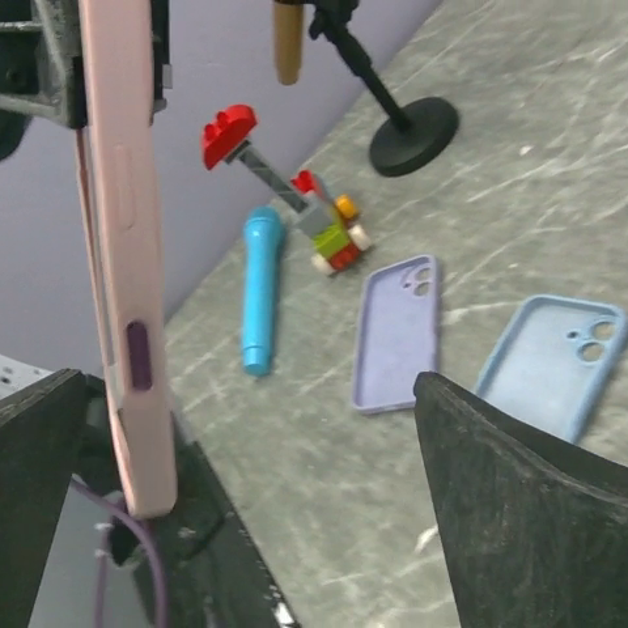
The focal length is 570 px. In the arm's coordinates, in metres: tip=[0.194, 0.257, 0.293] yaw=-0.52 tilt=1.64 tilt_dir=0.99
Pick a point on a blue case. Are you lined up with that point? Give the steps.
Blue case: at (565, 336)
Where the gripper would land, going straight down: (247, 382)
Gap right in the image ≈ 0.054 m
Gap up in the image ≈ 0.180 m
Image right, in the arm's axes = (cos(yaw), sin(yaw)) = (cos(-0.52), sin(-0.52)) = (0.868, -0.497)
Image up, in the arm's axes = (-sin(yaw), cos(yaw)) = (0.497, 0.868)
Move = gap right * image right + gap up * image up = 0.054 * (0.868, -0.497) + 0.180 * (0.497, 0.868) = (0.136, 0.129) m
Goal = tip + move = (0.194, 0.257) + (0.136, 0.129) = (0.330, 0.386) m
Distance to move = sqrt(0.136^2 + 0.129^2) = 0.187 m
Lined up (within 0.02 m)? 0.187 >= 0.02, so no
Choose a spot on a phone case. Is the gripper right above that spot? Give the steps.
Phone case: at (399, 339)
Where the gripper would land, going straight down: (247, 382)
Gap right in the image ≈ -0.069 m (as if seen from straight overhead; perspective puts the point's pixel right of the landing spot)
Gap up in the image ≈ 0.247 m
Image right, in the arm's axes = (cos(yaw), sin(yaw)) = (cos(-0.52), sin(-0.52)) = (0.868, -0.497)
Image up, in the arm's axes = (-sin(yaw), cos(yaw)) = (0.497, 0.868)
Move = gap right * image right + gap up * image up = -0.069 * (0.868, -0.497) + 0.247 * (0.497, 0.868) = (0.063, 0.249) m
Goal = tip + move = (0.194, 0.257) + (0.063, 0.249) = (0.257, 0.506) m
Distance to move = sqrt(0.063^2 + 0.249^2) = 0.257 m
Lined up (within 0.02 m)? 0.257 >= 0.02, so no
